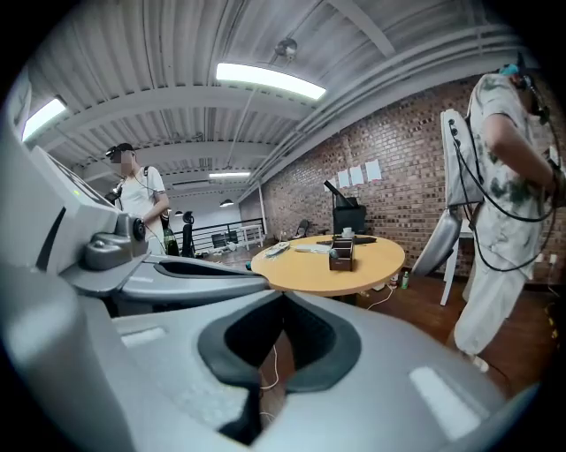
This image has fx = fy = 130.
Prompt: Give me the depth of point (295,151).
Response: 3162mm from the camera.

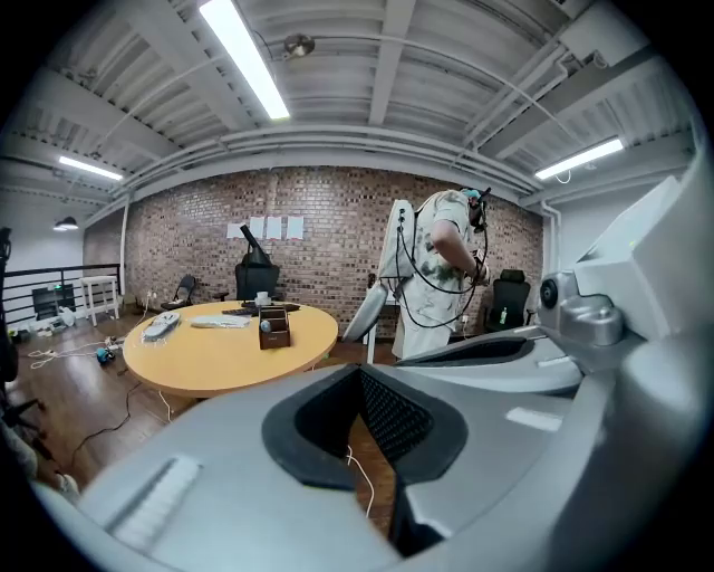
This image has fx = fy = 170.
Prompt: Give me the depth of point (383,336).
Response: 2288mm from the camera.

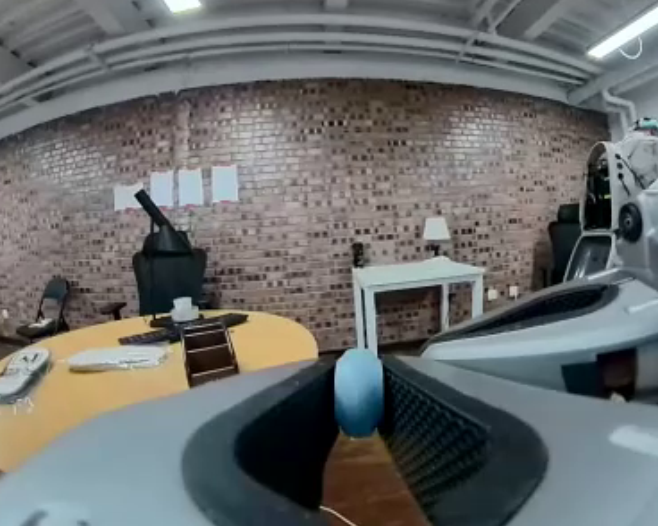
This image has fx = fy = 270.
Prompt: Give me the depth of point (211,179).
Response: 2074mm from the camera.

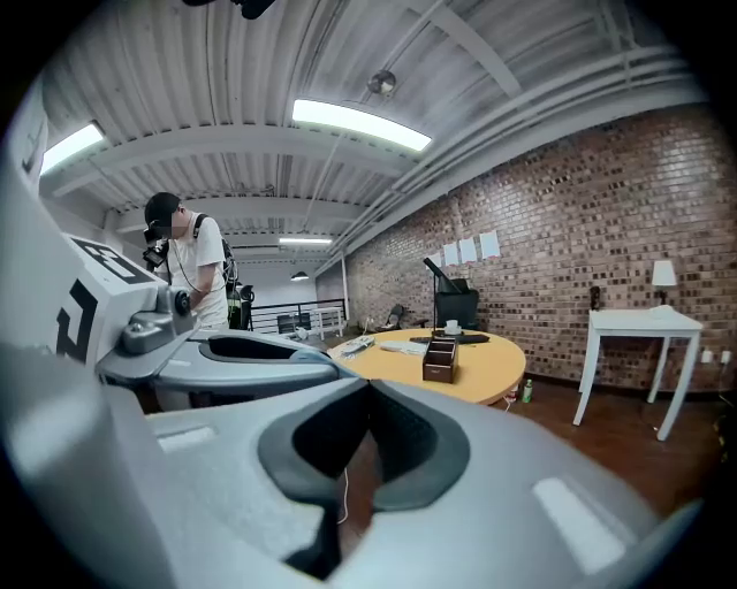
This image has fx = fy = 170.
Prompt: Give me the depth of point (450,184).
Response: 2079mm from the camera.

